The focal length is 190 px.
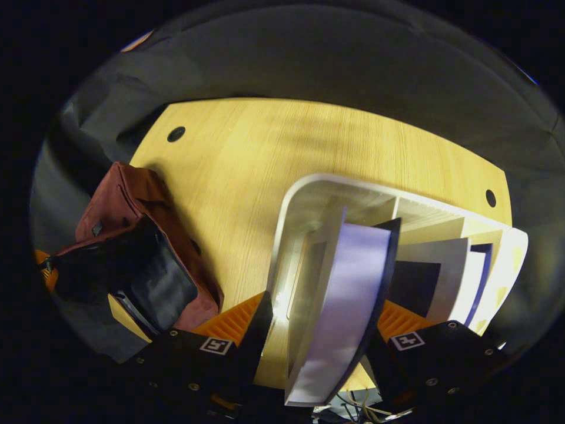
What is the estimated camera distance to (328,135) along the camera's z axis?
1.151ft

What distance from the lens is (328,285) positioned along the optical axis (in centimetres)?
8.1

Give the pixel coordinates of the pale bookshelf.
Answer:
(304, 206)

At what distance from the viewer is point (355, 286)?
0.08 m

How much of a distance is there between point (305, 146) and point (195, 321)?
43.3 centimetres

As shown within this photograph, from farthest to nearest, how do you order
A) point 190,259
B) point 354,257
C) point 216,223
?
point 216,223 → point 190,259 → point 354,257

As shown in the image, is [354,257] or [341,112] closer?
[354,257]

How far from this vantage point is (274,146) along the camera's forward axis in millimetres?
359

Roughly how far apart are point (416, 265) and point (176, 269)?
0.36 meters

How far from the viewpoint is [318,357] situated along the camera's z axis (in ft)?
0.24

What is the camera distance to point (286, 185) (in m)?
0.34

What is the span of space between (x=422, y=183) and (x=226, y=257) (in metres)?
0.42

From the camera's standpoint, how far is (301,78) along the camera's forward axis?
280 mm

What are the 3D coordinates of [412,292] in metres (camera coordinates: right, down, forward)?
(0.094, 0.068, 0.104)

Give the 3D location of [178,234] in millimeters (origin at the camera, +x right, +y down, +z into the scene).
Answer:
(-186, 42, 297)

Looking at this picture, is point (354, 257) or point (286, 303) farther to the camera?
point (286, 303)

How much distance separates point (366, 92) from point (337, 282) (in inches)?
14.95

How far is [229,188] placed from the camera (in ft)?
1.16
